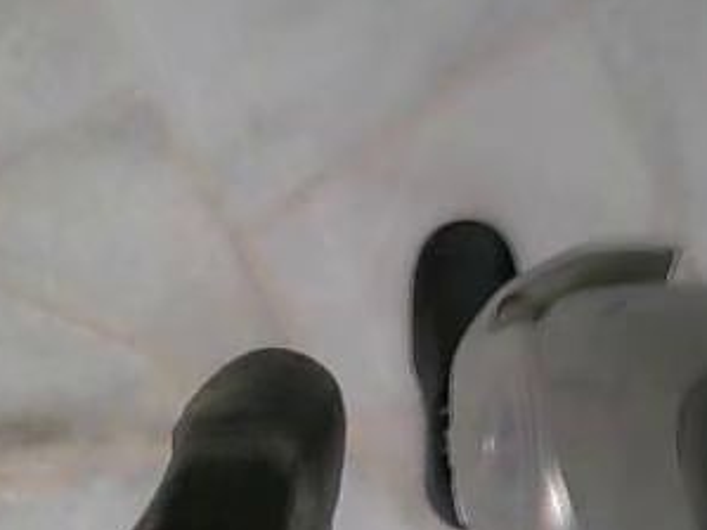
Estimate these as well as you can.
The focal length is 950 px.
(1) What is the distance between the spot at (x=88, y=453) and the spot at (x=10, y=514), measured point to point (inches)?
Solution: 2.4 in
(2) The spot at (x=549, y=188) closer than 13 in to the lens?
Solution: no
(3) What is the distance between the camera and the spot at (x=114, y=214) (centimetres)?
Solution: 59.2 cm
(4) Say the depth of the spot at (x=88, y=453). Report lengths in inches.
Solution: 23.3 in
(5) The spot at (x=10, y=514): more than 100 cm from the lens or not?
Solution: no
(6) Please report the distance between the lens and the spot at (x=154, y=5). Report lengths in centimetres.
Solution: 59.1 cm
